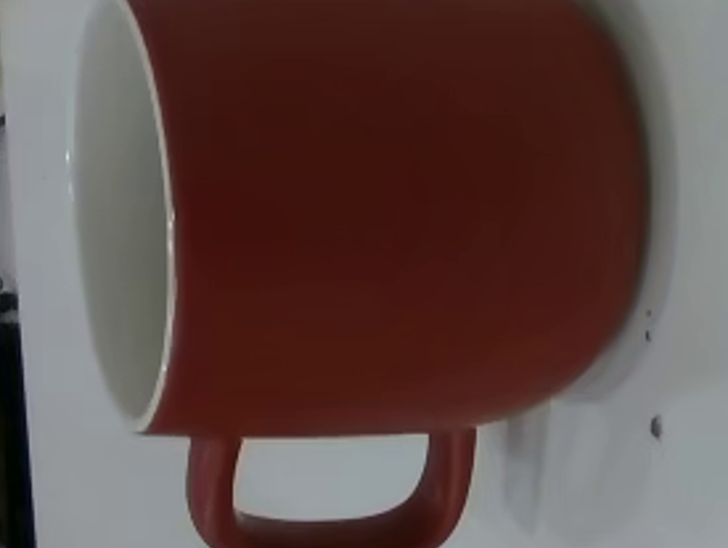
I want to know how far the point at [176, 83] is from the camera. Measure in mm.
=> 259 mm
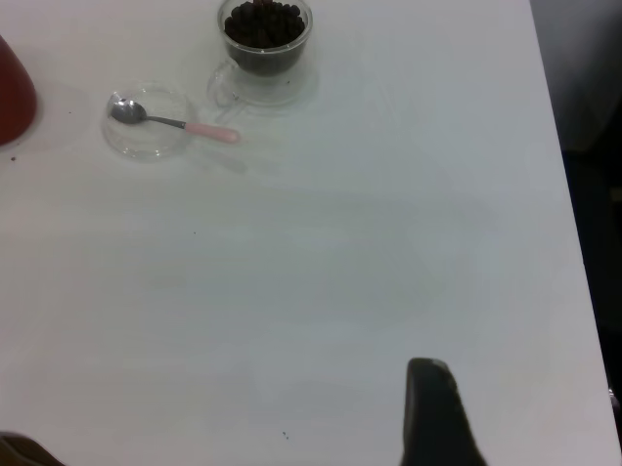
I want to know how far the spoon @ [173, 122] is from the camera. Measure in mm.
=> 575 mm
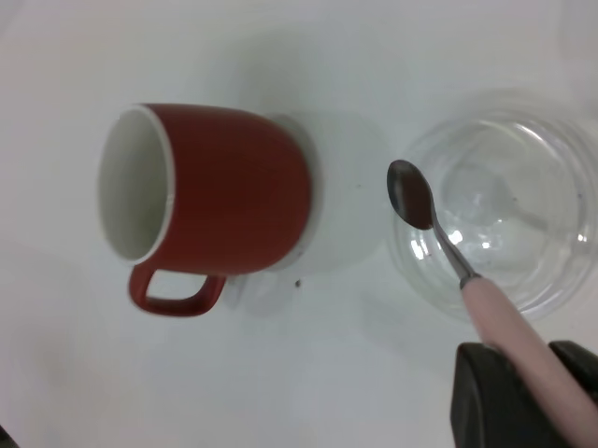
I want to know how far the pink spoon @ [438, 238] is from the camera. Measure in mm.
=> 250 mm
